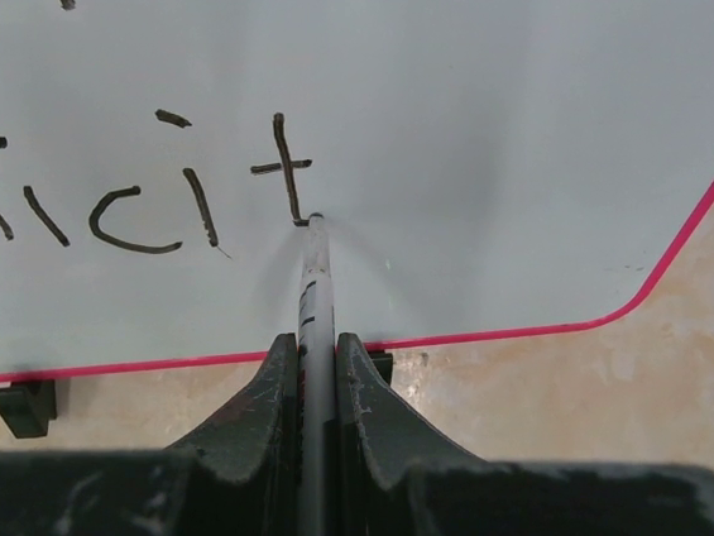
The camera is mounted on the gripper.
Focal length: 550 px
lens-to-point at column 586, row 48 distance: 0.151 metres
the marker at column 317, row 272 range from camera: 0.164 metres
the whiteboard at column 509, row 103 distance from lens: 0.160 metres
